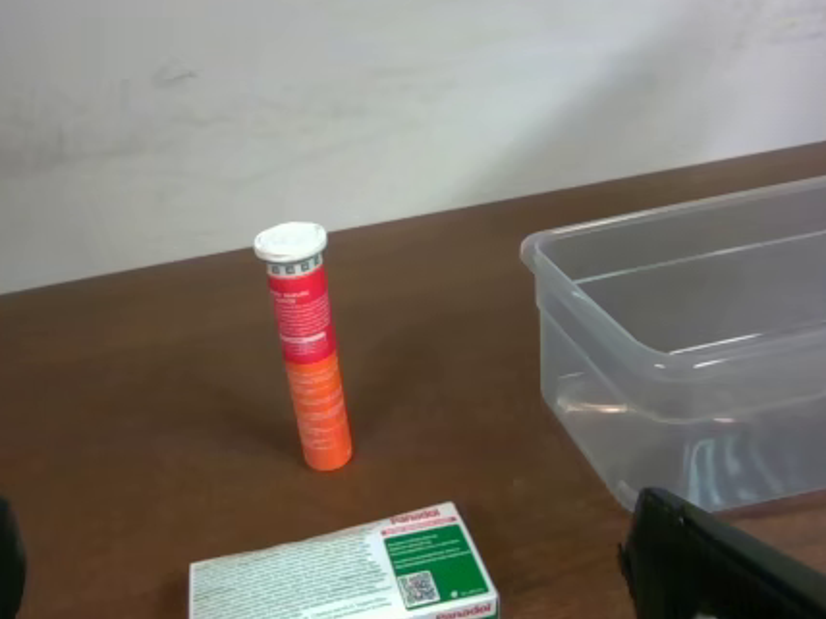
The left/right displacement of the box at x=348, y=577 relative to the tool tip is 0.3 in right.
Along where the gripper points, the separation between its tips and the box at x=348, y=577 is 4.3 in.
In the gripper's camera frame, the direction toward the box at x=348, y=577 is down.
